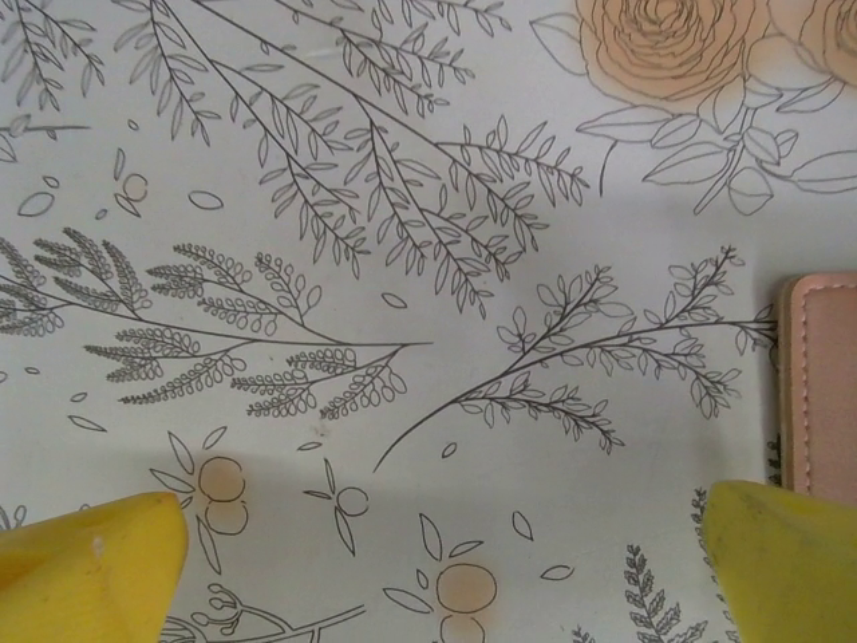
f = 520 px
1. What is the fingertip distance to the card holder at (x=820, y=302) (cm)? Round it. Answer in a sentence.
Distance from the claw tips to the card holder at (x=820, y=302) is estimated at 9 cm.
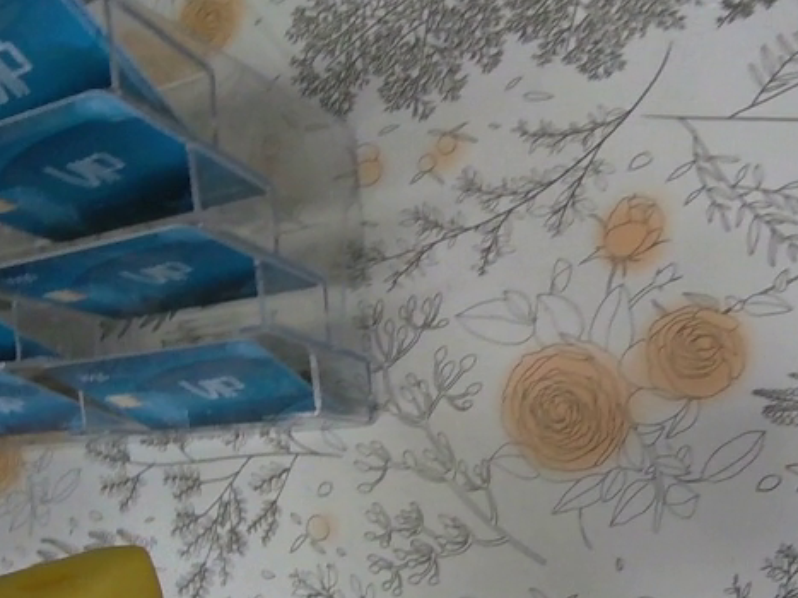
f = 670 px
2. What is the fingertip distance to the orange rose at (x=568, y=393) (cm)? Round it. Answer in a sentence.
Distance from the claw tips to the orange rose at (x=568, y=393) is estimated at 11 cm.
